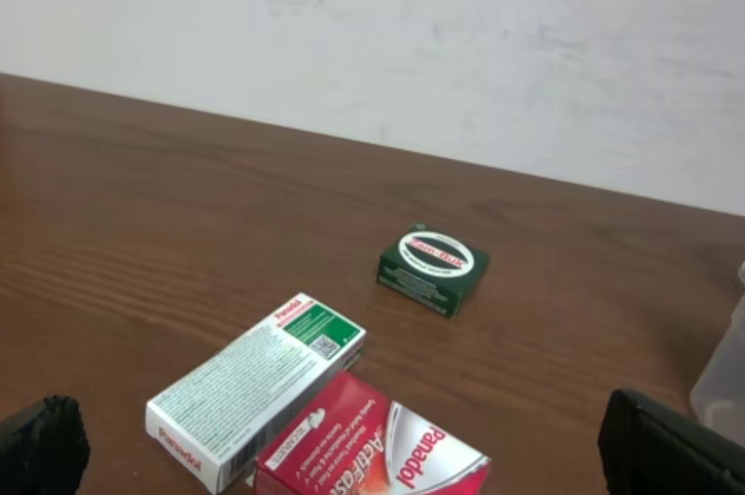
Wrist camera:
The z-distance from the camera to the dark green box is thirty-eight centimetres.
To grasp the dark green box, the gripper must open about six centimetres.
